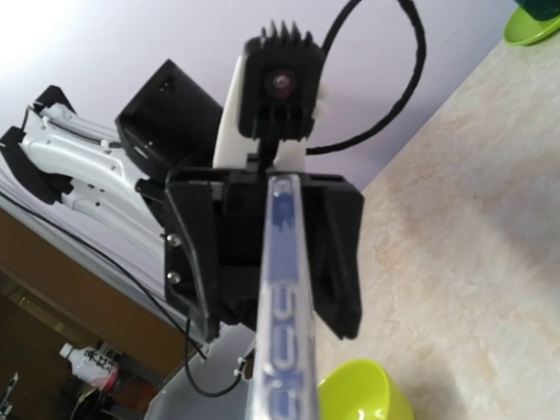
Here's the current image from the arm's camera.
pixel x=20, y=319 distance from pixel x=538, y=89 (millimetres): 5903
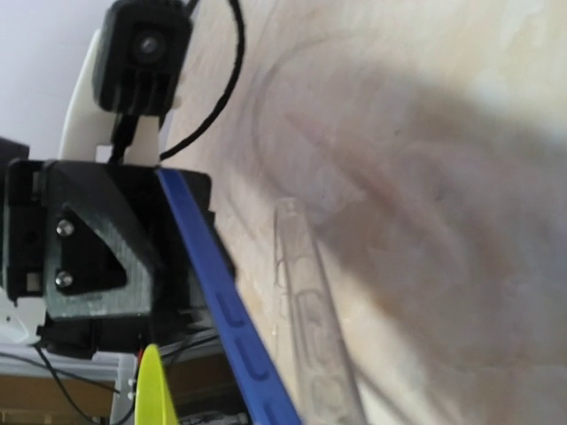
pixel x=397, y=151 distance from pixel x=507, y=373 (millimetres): 92
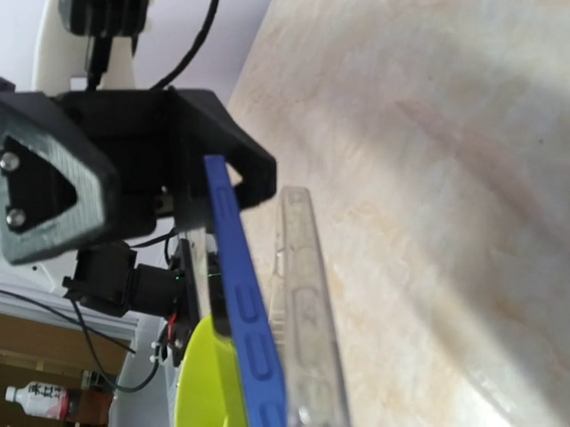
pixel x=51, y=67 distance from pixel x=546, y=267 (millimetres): 231
